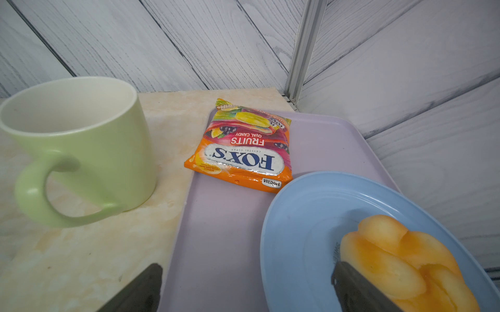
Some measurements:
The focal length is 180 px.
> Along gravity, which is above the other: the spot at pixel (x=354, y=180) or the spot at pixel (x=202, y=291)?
spot at pixel (x=354, y=180)
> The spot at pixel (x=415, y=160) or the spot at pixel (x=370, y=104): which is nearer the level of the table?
spot at pixel (x=415, y=160)
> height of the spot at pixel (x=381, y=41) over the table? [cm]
12.0
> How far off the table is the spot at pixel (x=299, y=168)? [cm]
0.0
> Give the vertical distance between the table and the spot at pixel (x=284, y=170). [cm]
2.6
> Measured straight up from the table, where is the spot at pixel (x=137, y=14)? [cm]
11.0
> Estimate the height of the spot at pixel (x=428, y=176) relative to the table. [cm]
1.6
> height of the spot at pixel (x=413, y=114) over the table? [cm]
6.2
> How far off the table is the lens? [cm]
17.2
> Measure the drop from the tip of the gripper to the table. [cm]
6.9
